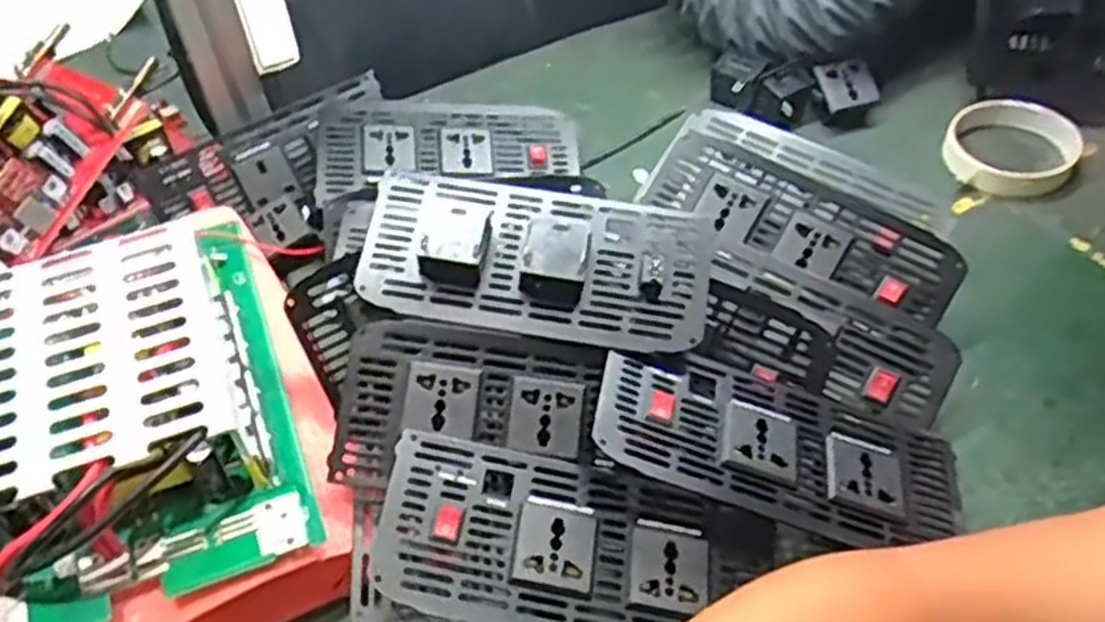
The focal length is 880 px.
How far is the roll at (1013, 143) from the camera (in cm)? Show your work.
Endpoints: (940, 150), (1085, 150)
Real size ≈ 10.3 cm
Size in pixels = 1085 - 940 = 145 px
Depth = focal length × real size / size in pixels = 880 × 10.3 / 145 = 62.5 cm
